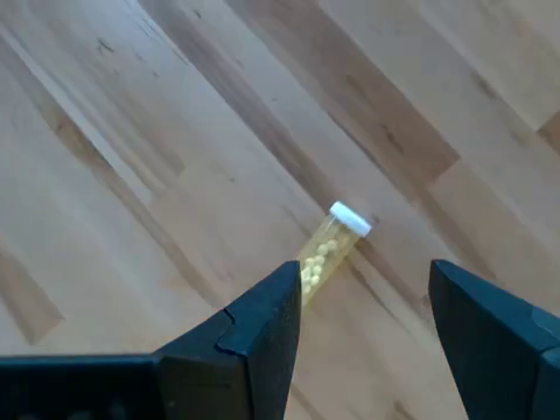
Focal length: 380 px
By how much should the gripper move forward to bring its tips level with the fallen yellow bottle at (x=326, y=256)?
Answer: ~119 millimeters
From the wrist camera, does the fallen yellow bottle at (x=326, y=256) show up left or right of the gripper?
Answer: Left
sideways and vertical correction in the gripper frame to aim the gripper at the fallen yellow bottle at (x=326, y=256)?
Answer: Left by 17 millimeters / down by 56 millimeters
